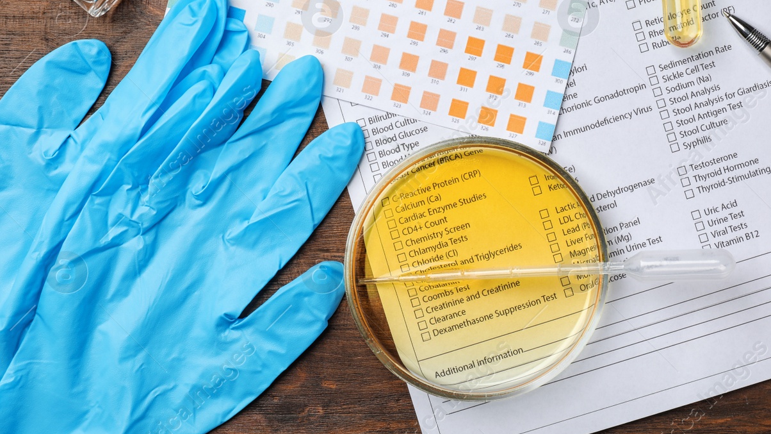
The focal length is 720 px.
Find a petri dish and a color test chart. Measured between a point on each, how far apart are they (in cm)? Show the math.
Petri dish: at (476, 233), depth: about 28.9 cm
Color test chart: at (397, 9), depth: about 30.5 cm
Difference in the image plane: about 9.8 cm
Depth difference = 30.5 - 28.9 = 1.6 cm
Total distance = sqrt(difference in the image plane^2 + depth difference^2) = sqrt(9.8^2 + 1.6^2) = 9.9 cm
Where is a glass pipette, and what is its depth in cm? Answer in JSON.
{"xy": [629, 267], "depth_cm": 29.4}
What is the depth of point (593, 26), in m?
0.31
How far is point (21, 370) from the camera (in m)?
0.28
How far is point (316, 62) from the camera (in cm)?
29.9
